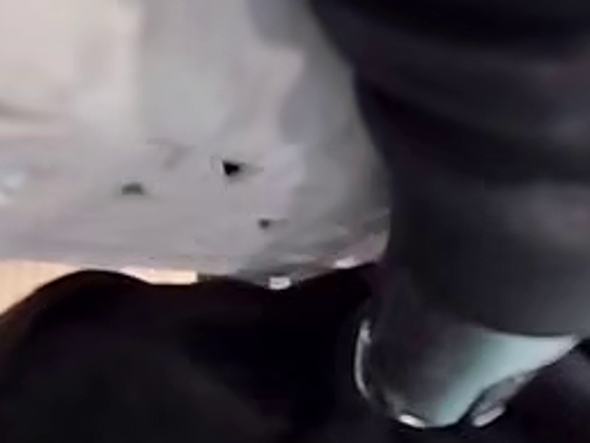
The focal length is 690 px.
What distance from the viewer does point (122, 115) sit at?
2.72 inches

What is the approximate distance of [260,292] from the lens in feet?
0.37

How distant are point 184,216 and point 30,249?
22 mm

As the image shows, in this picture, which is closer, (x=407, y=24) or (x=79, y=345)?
(x=407, y=24)

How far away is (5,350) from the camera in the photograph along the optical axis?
0.09 m

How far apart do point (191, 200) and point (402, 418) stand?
4.3 cm

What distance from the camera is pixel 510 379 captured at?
0.09 m

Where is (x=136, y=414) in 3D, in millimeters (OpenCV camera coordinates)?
(-24, 29, 99)

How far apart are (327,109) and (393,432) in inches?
2.12

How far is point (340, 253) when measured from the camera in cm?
11.1

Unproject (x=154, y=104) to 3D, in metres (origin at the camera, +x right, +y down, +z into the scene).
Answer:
(-0.014, -0.012, 0.069)

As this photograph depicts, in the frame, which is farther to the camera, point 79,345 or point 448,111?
point 79,345

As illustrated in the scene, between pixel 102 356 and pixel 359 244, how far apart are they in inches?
1.68

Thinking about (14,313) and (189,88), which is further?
(14,313)

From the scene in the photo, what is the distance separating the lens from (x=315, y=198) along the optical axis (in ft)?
0.30

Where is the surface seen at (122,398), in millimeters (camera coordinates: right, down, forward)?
(-26, 26, 99)

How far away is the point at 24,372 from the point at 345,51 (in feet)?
0.21

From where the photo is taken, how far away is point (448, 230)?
0.223 ft

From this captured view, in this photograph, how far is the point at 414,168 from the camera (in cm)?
6.6

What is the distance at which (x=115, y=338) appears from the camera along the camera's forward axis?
0.10 metres
